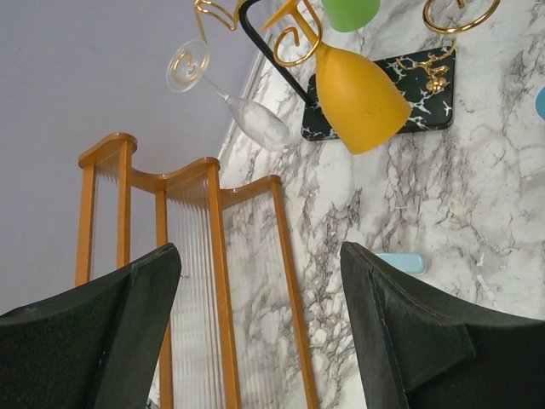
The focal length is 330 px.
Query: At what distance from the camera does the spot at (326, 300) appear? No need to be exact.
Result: 56 cm.
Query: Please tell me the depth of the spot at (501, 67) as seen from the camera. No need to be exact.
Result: 50 cm.
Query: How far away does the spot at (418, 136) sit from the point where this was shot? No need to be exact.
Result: 54 cm.
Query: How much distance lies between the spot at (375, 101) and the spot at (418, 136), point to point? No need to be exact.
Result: 25 cm.
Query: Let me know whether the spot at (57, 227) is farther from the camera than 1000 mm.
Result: No.
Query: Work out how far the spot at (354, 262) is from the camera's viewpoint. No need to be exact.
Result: 13 cm.
